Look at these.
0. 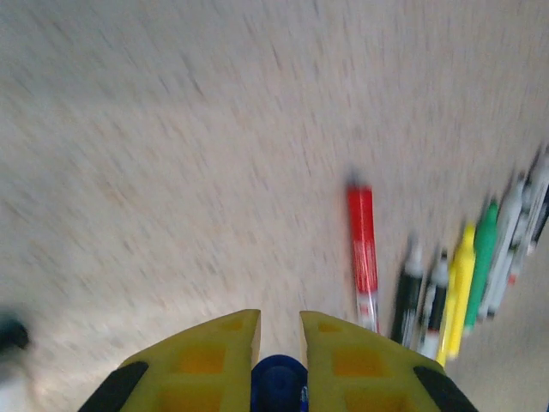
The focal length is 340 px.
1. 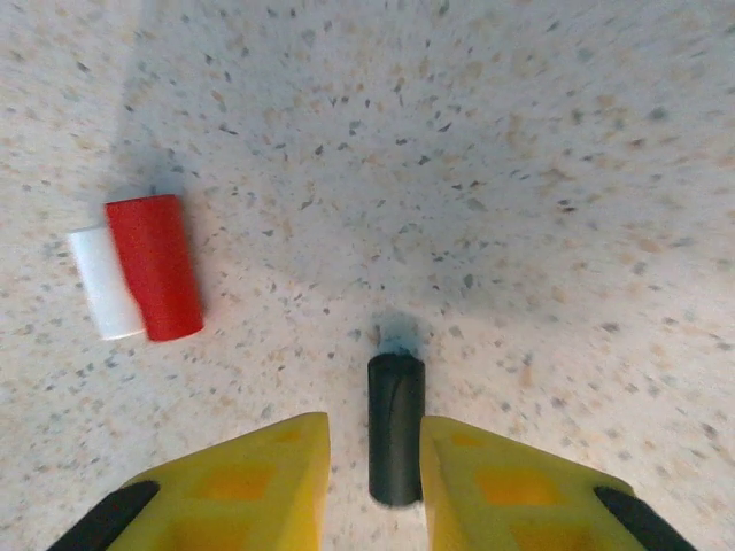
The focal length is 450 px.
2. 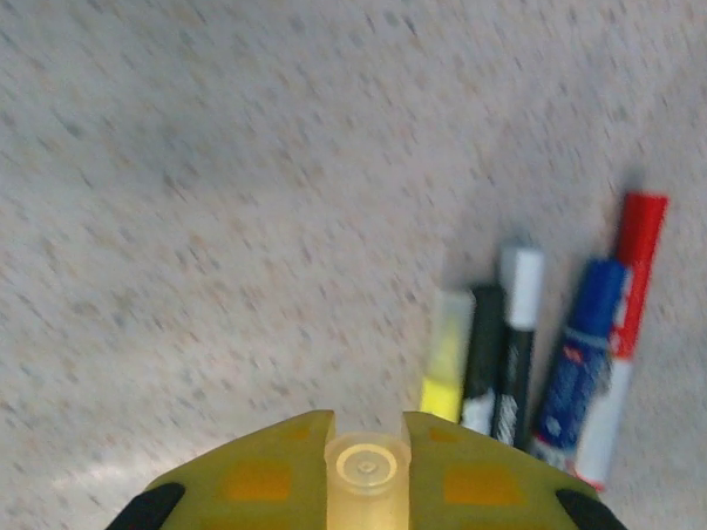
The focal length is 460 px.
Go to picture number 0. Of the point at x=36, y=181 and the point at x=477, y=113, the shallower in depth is the point at x=36, y=181.
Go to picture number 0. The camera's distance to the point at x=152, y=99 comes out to 152mm.
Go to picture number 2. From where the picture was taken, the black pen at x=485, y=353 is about 177mm away.
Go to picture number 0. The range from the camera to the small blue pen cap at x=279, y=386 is 76mm.
